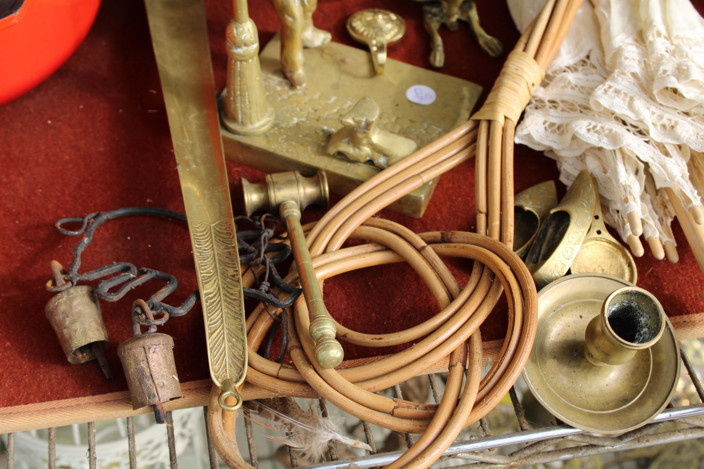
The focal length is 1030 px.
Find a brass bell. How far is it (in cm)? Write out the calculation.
Location: (150, 371)
Endpoints: (142, 334), (161, 423)
Apparent span = √((161 − 142)² + (423 − 334)²) = 91 px
Actual span ≈ 5.9 cm
Depth = focal length × actual span ÷ apparent span = 1030 × 5.9 ÷ 91 = 66.8 cm
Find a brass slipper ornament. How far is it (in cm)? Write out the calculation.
Location: (563, 233)
Endpoints: (536, 286), (591, 178)
Apparent span = √((591 − 536)² + (286 − 178)²) = 121 px
Actual span ≈ 9.0 cm
Depth = focal length × actual span ÷ apparent span = 1030 × 9.0 ÷ 121 = 76.6 cm
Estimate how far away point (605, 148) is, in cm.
77.6
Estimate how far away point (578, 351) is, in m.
0.718
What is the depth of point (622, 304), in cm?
68.0
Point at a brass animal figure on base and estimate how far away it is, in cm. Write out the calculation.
Location: (368, 138)
Endpoints: (340, 121), (407, 155)
Apparent span = √((407 − 340)² + (155 − 121)²) = 75 px
Actual span ≈ 5.8 cm
Depth = focal length × actual span ÷ apparent span = 1030 × 5.8 ÷ 75 = 79.7 cm
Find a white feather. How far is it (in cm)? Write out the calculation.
Location: (299, 427)
Endpoints: (244, 404), (371, 449)
Apparent span = √((371 − 244)² + (449 − 404)²) = 135 px
Actual span ≈ 9.2 cm
Depth = focal length × actual span ÷ apparent span = 1030 × 9.2 ÷ 135 = 70.2 cm
